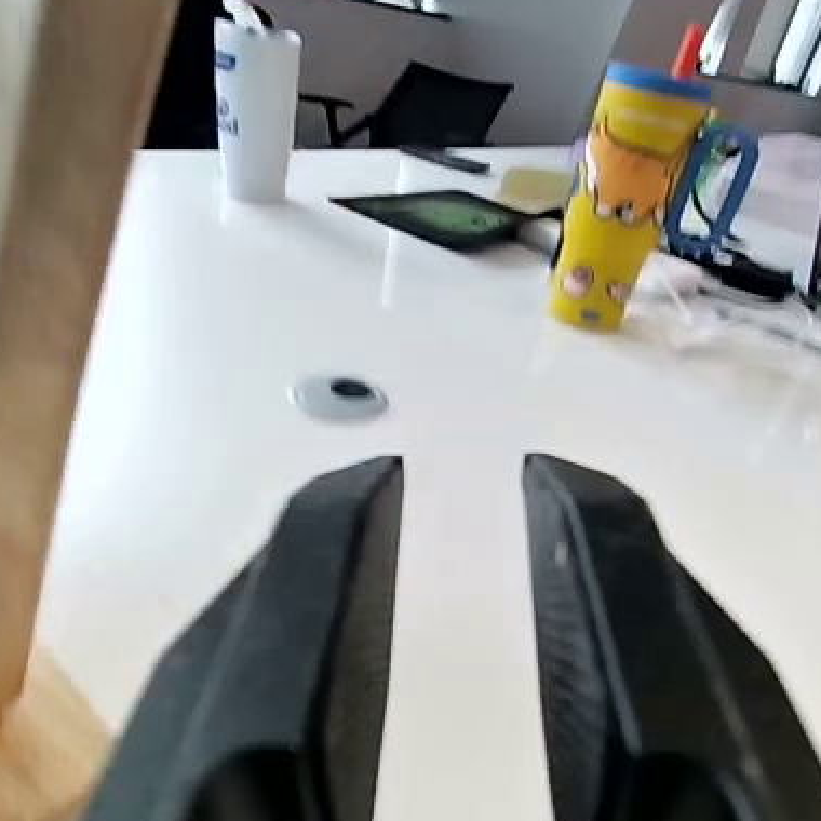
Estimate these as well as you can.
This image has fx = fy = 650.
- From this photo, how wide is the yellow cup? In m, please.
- 0.076m
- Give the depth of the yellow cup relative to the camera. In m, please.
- 0.486m
